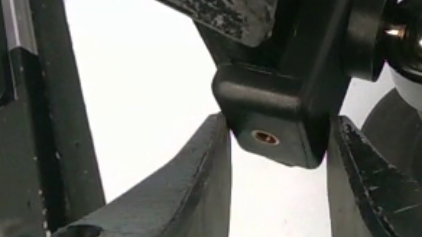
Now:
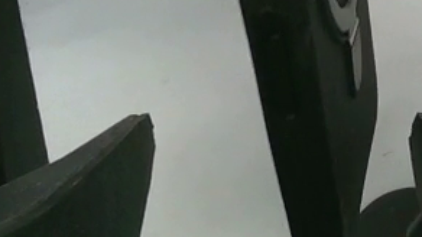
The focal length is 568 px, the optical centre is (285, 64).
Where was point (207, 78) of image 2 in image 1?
out of view
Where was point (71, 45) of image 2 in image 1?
out of view
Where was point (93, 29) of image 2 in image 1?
out of view
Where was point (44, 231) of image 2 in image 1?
on the gripper
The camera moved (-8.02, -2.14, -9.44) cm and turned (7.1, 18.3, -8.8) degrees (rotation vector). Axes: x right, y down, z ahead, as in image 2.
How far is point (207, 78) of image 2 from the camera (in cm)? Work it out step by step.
Match in image 1: out of view, so can't triangulate
Depth ≈ 45.0 cm
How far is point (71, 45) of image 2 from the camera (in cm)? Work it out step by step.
Match in image 1: out of view, so can't triangulate
Depth ≈ 45.9 cm
